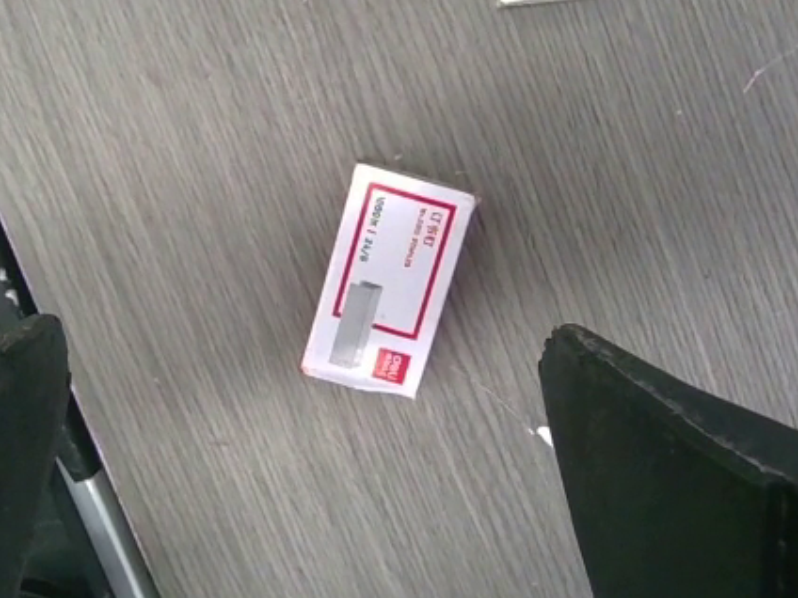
lateral delta fingertips to the red-and-white box at x=407, y=215
A: left 1.2 in
B: right 1.2 in
-> B
How much more forward travel do the fingers need to be level with the red-and-white box at x=407, y=215?
A: 0.7 in
B: 3.1 in
C: 1.4 in
-> B
